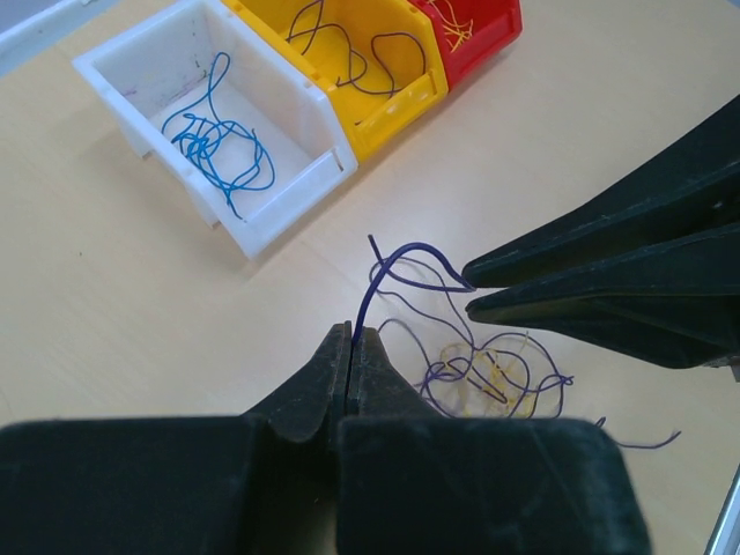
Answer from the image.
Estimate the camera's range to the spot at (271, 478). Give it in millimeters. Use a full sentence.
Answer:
From the viewpoint of this photo, the spot at (271, 478) is 44 millimeters away.
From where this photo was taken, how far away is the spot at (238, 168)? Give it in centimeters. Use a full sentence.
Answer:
Measured from the camera, the spot at (238, 168) is 39.1 centimeters away.
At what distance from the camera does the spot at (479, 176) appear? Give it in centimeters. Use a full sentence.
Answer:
The spot at (479, 176) lies at roughly 42.7 centimeters from the camera.
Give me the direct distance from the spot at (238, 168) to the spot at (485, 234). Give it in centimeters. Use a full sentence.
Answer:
The spot at (238, 168) and the spot at (485, 234) are 22.5 centimeters apart.
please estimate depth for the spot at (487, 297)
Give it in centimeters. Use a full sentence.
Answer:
From where the picture was taken, the spot at (487, 297) is about 14.5 centimeters away.
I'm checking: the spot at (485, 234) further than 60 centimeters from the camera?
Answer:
no
